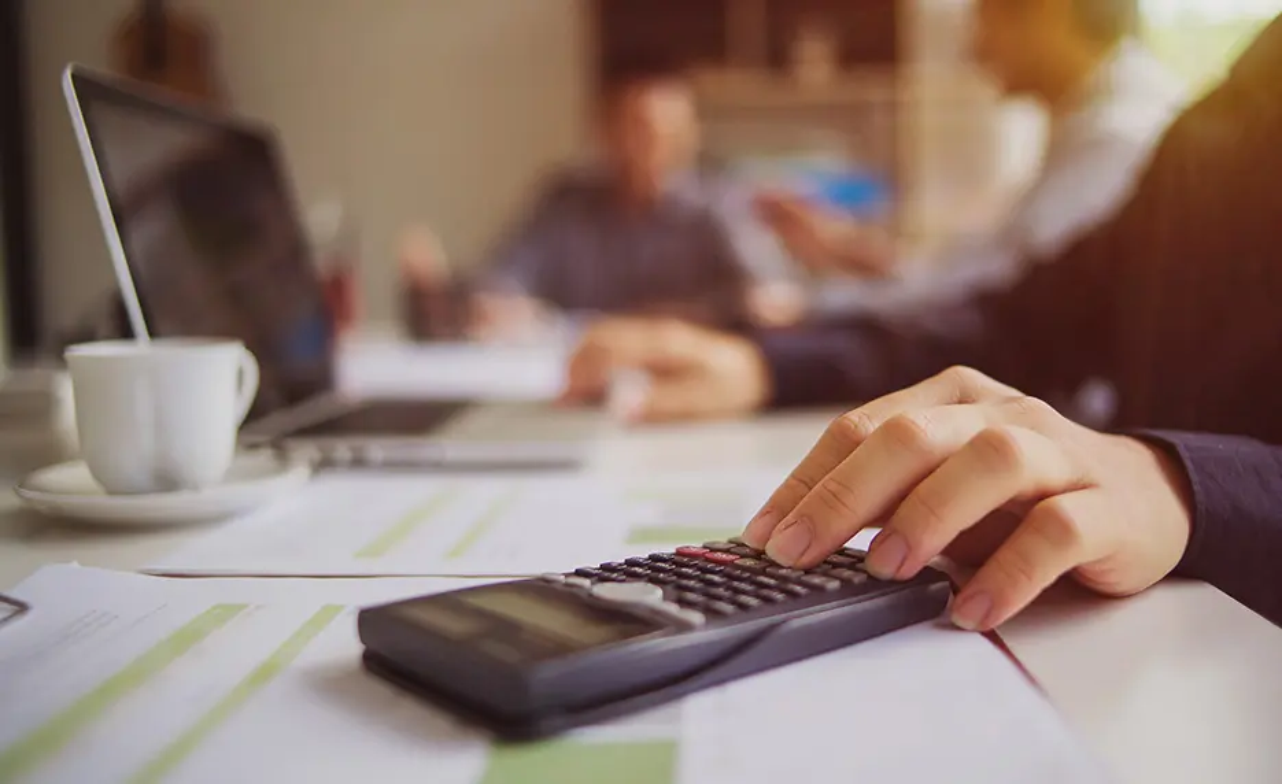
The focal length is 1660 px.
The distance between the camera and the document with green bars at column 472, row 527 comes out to 656 mm.
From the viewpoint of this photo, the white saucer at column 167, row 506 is 640 mm away.
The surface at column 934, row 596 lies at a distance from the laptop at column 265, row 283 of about 479 mm.
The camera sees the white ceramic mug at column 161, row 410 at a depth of 653 mm.
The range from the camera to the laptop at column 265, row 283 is 883 mm.
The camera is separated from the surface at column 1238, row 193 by 731 mm.
